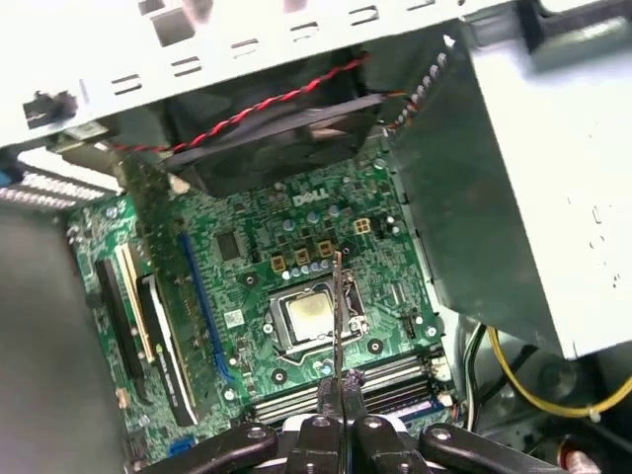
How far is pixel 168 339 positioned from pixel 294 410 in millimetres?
119

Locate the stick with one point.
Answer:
(337, 306)

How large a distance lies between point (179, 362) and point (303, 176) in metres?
0.156

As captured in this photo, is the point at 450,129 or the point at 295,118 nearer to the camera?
the point at 295,118

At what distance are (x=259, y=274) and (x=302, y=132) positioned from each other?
137mm

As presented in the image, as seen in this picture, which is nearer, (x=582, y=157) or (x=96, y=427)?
(x=582, y=157)

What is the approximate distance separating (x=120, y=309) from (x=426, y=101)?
0.805ft

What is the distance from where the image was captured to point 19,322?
22.6 cm

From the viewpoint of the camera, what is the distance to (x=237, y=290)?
292mm

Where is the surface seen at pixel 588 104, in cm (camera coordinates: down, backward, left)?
(-5.5, -15.5, -11.0)

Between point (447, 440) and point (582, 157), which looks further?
point (582, 157)

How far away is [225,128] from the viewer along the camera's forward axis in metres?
0.148

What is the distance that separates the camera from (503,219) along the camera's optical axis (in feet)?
0.555

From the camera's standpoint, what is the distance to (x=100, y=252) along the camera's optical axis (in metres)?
0.290

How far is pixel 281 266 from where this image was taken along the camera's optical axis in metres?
0.287

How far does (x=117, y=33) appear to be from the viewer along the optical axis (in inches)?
12.04

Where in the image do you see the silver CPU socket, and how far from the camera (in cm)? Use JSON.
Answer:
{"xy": [310, 316], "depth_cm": 28.7}

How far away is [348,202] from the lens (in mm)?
296

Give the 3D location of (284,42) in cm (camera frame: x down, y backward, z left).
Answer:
(-7.1, -13.8, 1.1)
